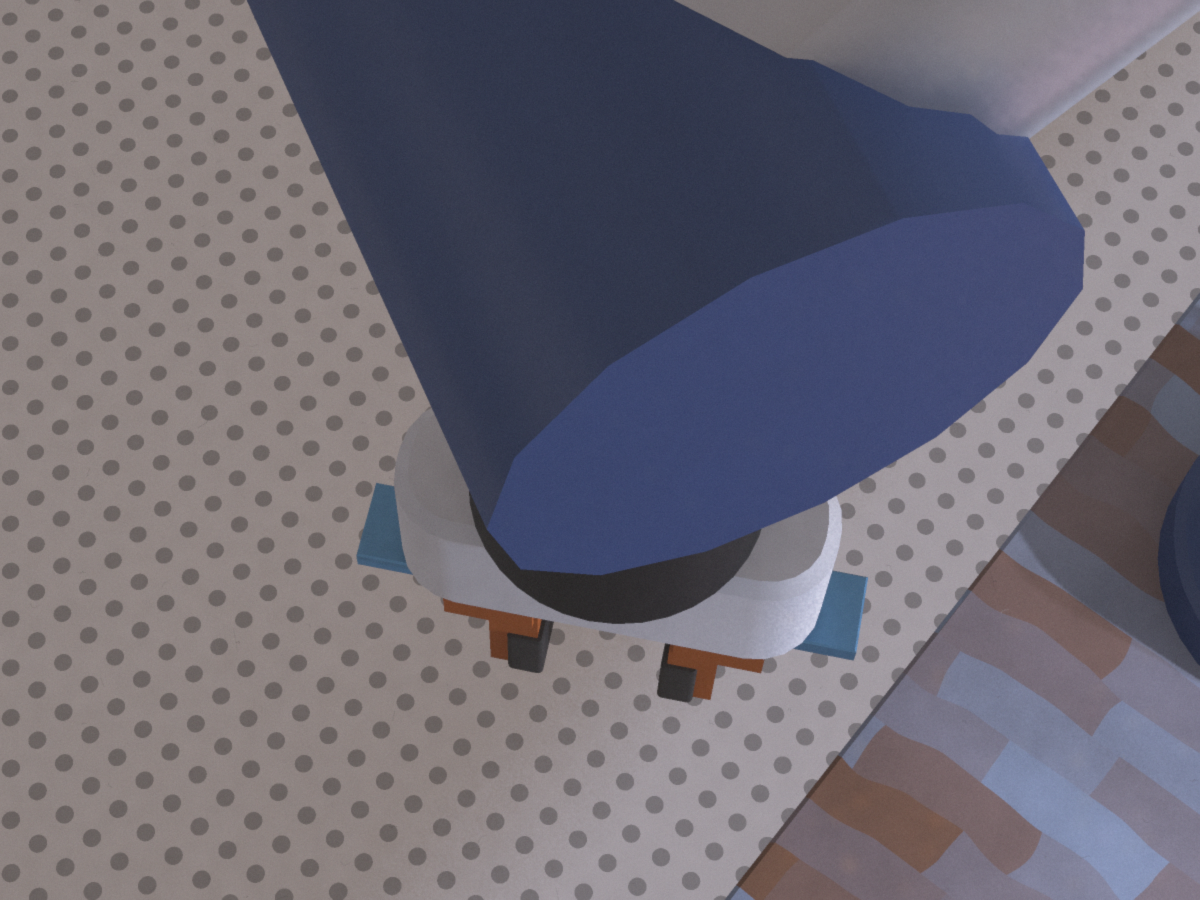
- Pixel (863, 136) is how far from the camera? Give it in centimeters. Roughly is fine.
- Its depth is about 31 centimetres.
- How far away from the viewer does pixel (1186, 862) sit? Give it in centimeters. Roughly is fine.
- Maybe 86 centimetres.
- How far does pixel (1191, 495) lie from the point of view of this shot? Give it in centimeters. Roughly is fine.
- Maybe 89 centimetres.
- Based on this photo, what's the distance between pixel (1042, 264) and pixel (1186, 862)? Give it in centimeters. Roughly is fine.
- I'd say 58 centimetres.
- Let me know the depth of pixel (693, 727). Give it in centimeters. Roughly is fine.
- Maybe 182 centimetres.
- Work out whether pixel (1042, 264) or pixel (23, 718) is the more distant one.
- Probably pixel (23, 718).
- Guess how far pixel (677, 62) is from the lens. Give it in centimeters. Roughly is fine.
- I'd say 31 centimetres.
